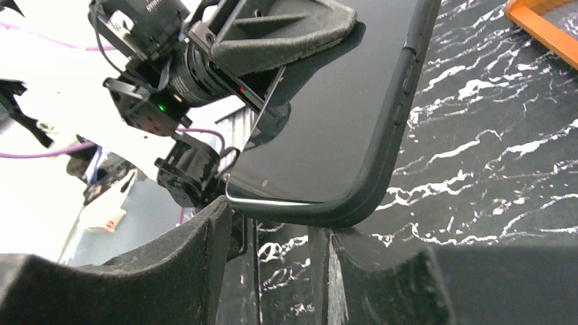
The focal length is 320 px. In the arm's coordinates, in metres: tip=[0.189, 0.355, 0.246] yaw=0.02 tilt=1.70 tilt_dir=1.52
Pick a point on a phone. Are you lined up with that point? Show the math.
Phone: at (310, 174)
Spot straight below the gripper: (267, 202)
Offset right in the picture ≈ 0.034 m
Offset up in the picture ≈ -0.026 m (measured in the arm's xy plane; from this camera angle, the point appears above the landing spot)
Picture right, in the arm's axes = (cos(yaw), sin(yaw)) = (cos(0.02), sin(0.02)) = (1.000, 0.020)
Picture up, in the arm's axes = (-sin(yaw), cos(yaw)) = (-0.020, 1.000)
Move = offset right × picture right + offset up × picture up = 0.034 × (1.000, 0.020) + (-0.026) × (-0.020, 1.000) = (0.035, -0.025) m
Target = tip + move = (0.189, 0.355) + (0.035, -0.025) = (0.224, 0.330) m
Length of the move = √(0.035² + (-0.025)²) = 0.043 m
Lined up (within 0.02 m)? 0.043 ≥ 0.02, so no
